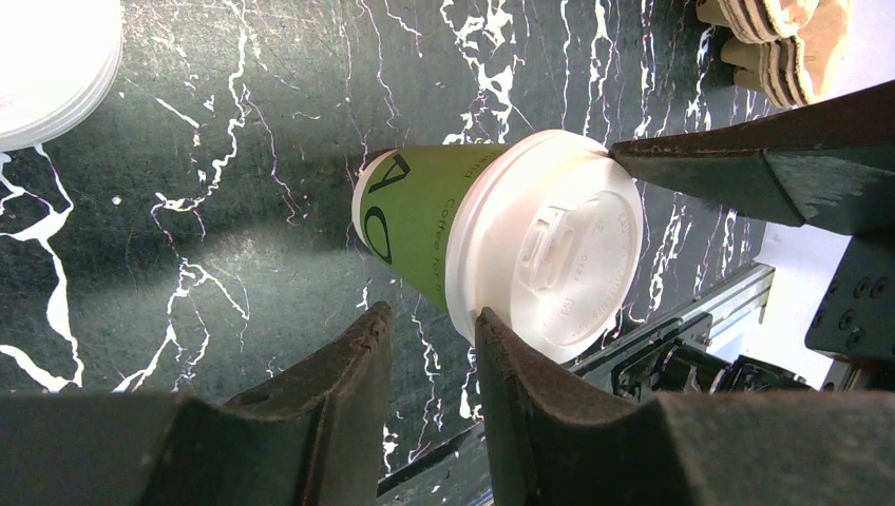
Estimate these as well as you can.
Question: Is the width of the cup under 4.9 inches?
Options: Yes | No
Answer: Yes

Question: I'm trying to figure out the layout here. Is the white lid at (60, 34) on the left or the right of the cup in the photo?
Options: left | right
Answer: left

Question: Ignoring horizontal offset, is the white lid down or up from the cup in the frame?
Options: up | down
Answer: up

